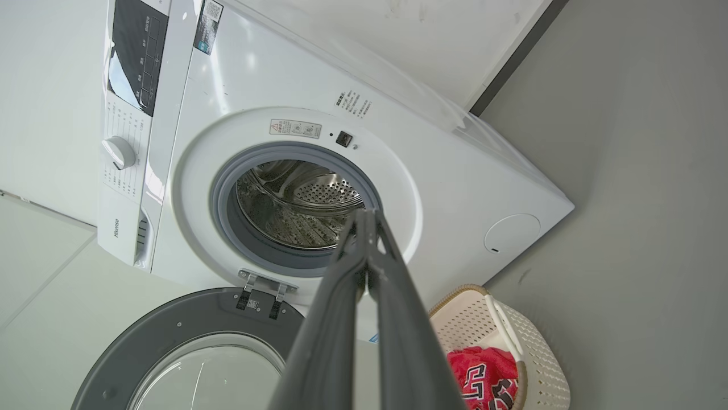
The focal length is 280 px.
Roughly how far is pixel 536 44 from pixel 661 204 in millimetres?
690

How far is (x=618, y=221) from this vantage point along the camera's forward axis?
48.4cm

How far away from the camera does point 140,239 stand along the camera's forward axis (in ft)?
1.858

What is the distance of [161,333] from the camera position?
1.719 ft

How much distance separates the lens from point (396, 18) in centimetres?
85.4

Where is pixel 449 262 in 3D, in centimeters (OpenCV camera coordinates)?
(19.1, 13.3, 60.9)

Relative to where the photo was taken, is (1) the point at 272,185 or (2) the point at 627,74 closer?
(2) the point at 627,74

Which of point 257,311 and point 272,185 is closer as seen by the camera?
point 257,311

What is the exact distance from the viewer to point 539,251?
601mm

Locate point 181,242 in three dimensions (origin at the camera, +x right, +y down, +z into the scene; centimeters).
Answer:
(-37.3, 8.6, 57.2)

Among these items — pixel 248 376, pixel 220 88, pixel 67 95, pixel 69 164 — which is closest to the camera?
pixel 220 88

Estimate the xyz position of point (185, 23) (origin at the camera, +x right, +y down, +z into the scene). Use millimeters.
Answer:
(-231, -233, 359)

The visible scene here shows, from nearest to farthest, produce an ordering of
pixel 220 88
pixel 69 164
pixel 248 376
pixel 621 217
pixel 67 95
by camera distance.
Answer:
pixel 220 88 → pixel 621 217 → pixel 248 376 → pixel 67 95 → pixel 69 164

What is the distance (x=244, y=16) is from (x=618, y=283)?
2.259 ft

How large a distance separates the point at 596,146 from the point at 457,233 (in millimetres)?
352

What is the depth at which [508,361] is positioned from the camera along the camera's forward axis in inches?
19.62

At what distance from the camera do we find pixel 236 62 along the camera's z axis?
38.1 centimetres

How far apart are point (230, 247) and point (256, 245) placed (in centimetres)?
5.4

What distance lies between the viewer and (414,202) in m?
0.534

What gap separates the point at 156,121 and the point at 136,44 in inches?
4.31

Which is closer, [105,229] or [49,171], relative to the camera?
[105,229]

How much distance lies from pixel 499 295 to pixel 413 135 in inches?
17.67

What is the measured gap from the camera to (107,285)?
3.246 feet
